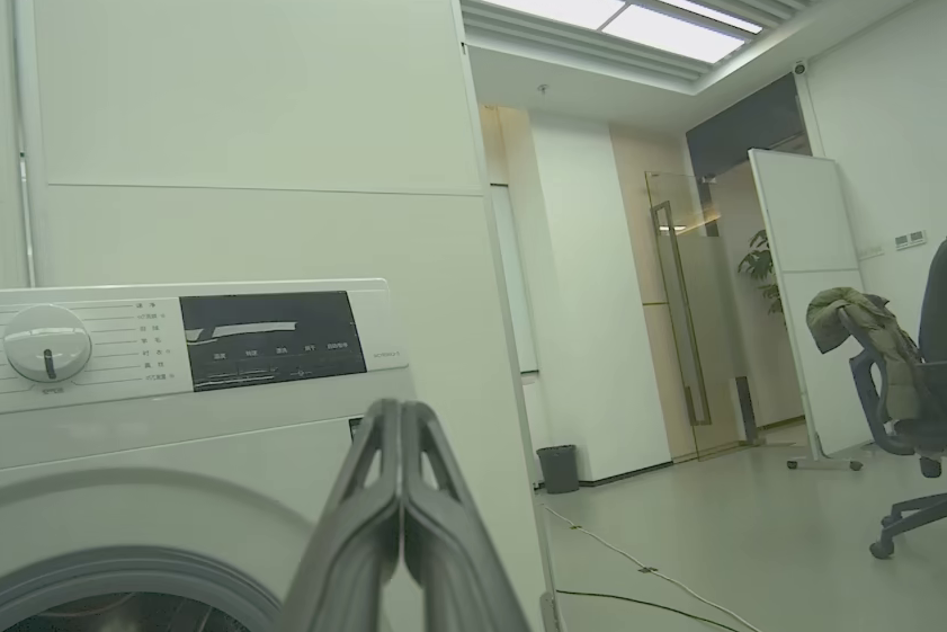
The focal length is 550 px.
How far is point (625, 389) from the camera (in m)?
3.534
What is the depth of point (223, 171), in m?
0.798
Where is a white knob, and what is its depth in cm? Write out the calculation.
Position in the image: (45, 337)
Edge pixels: (47, 305), (47, 381)
Size in pixels = 381 − 305 = 76 px
Physical size ≈ 5.3 cm
Depth = focal length × physical size / size in pixels = 550 × 5.3 / 76 = 38.4 cm
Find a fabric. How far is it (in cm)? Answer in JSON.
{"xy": [866, 309], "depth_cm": 163.1}
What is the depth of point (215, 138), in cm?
79.7
